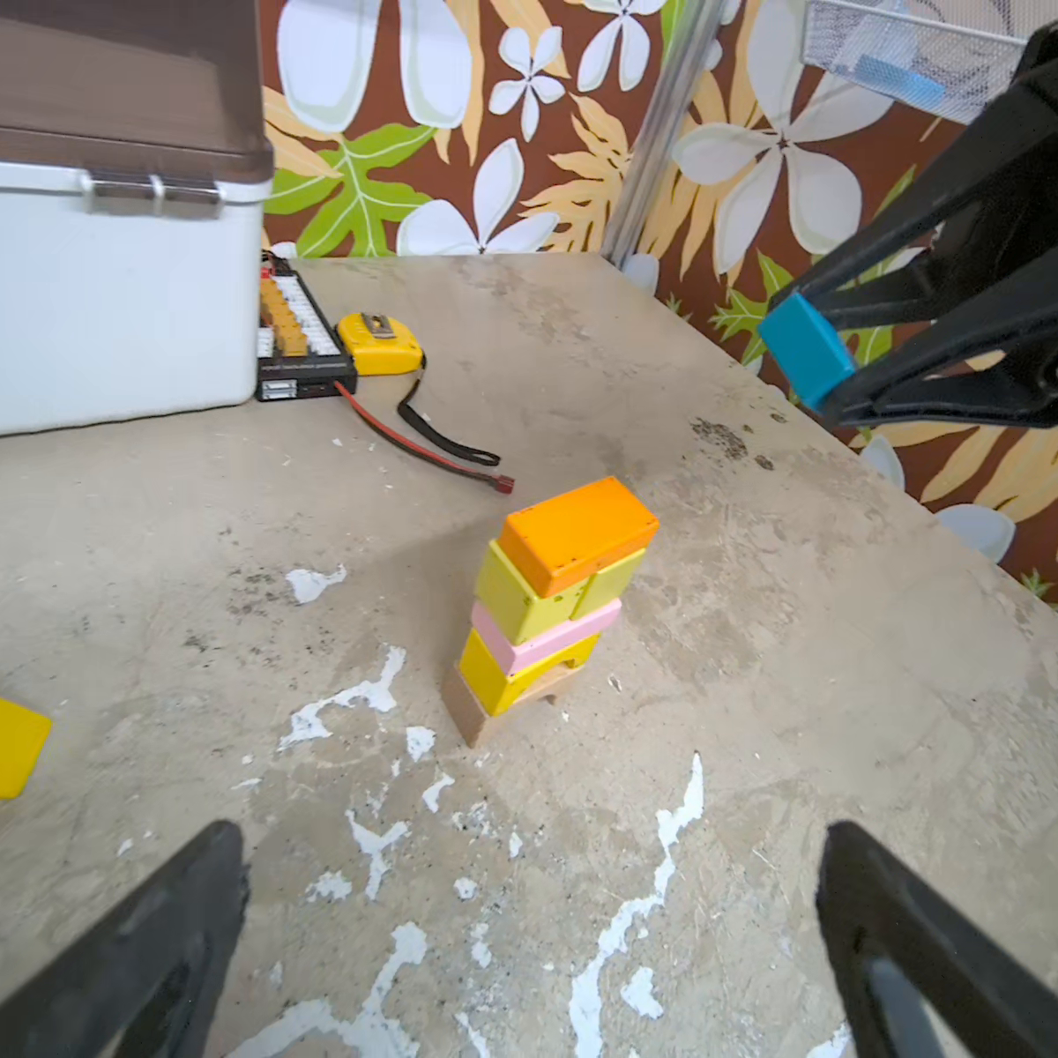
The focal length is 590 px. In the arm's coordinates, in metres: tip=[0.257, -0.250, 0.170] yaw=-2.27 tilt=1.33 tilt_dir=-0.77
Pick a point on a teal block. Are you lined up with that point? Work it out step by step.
Teal block: pixel (807, 347)
Spot straight below the gripper: below the image
Offset right in the image ≈ 0.072 m
Offset up in the image ≈ 0.122 m
Image right, in the arm's axes = (cos(yaw), sin(yaw)) = (cos(-2.27), sin(-2.27)) = (-0.644, -0.765)
Image up, in the arm's axes = (-sin(yaw), cos(yaw)) = (0.765, -0.644)
Move = offset right · image right + offset up · image up = 0.072 · (-0.644, -0.765) + 0.122 · (0.765, -0.644) = (0.047, -0.134) m
New position = tip + move = (0.257, -0.250) + (0.047, -0.134) = (0.304, -0.384) m
Distance to move = √(0.047² + (-0.134)²) = 0.142 m
Lined up (within 0.02 m)? 0.142 ≥ 0.02, so no
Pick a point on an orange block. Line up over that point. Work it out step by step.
Orange block: pixel (579, 535)
Spot straight below the gripper: below the image
Offset right in the image ≈ 0.032 m
Offset up in the image ≈ 0.122 m
Image right, in the arm's axes = (cos(yaw), sin(yaw)) = (cos(-2.27), sin(-2.27)) = (-0.644, -0.765)
Image up, in the arm's axes = (-sin(yaw), cos(yaw)) = (0.765, -0.644)
Move = offset right · image right + offset up · image up = 0.032 · (-0.644, -0.765) + 0.122 · (0.765, -0.644) = (0.073, -0.103) m
New position = tip + move = (0.257, -0.250) + (0.073, -0.103) = (0.330, -0.353) m
Distance to move = √(0.073² + (-0.103)²) = 0.126 m
Lined up before the move (within 0.02 m)? 0.126 ≥ 0.02, so no
